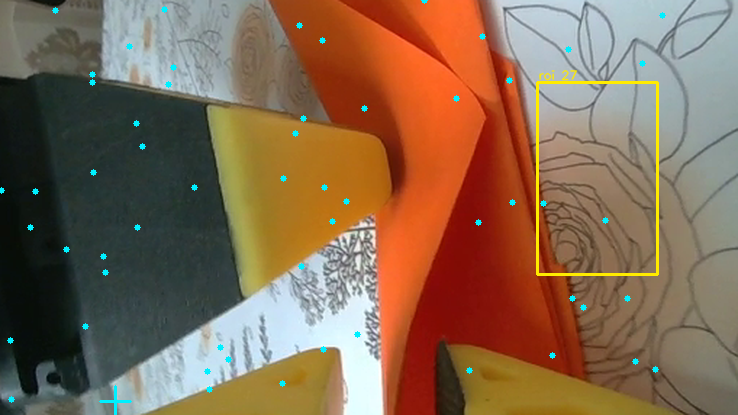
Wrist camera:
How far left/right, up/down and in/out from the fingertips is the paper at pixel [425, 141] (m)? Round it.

right: 0.01 m, up: 0.03 m and forward: 0.04 m

